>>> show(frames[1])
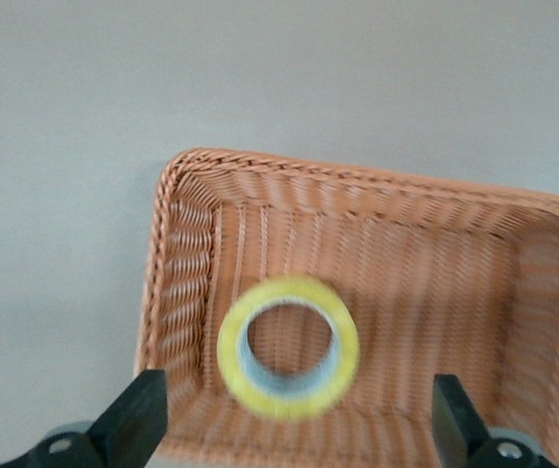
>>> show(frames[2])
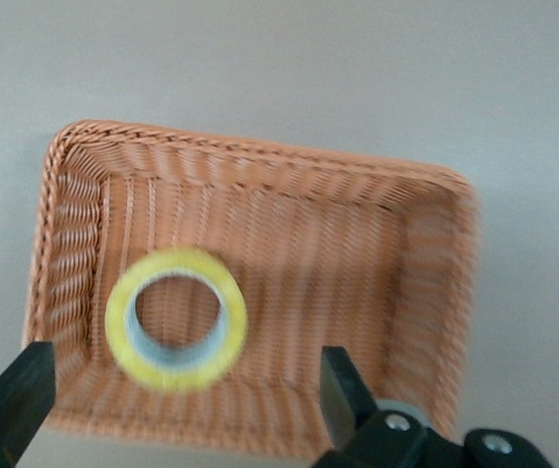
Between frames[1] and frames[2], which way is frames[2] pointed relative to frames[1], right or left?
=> Right
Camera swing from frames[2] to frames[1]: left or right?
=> Left
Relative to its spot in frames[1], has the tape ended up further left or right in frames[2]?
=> Left
